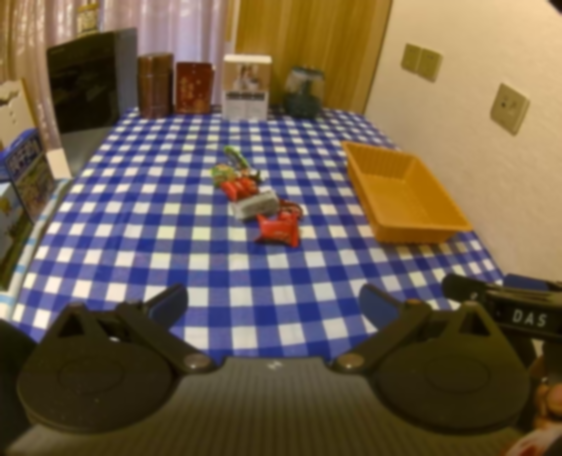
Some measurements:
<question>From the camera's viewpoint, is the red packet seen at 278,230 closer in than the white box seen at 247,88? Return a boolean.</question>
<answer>True</answer>
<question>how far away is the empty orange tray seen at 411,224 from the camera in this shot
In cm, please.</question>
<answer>36.4 cm.</answer>
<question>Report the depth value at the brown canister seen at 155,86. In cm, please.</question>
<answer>62.3 cm.</answer>
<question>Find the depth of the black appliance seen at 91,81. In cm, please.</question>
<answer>68.5 cm.</answer>
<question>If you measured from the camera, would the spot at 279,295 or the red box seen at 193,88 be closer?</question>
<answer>The spot at 279,295.</answer>
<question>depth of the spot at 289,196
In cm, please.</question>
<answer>48.4 cm.</answer>
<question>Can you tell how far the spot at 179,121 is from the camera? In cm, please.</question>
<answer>68.4 cm.</answer>
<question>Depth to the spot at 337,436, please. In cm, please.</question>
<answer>3.6 cm.</answer>
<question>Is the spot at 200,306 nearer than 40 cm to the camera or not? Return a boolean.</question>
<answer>True</answer>
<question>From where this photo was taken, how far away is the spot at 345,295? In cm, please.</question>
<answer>33.6 cm.</answer>
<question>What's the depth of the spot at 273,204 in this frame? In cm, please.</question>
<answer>43.4 cm.</answer>
